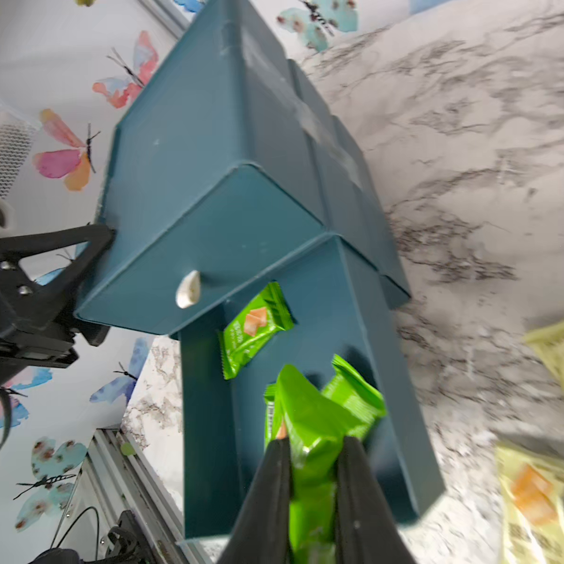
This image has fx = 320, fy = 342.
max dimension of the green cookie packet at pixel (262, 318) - 0.085 m
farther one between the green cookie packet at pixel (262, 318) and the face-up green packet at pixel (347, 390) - the green cookie packet
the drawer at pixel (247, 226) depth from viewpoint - 0.185 m
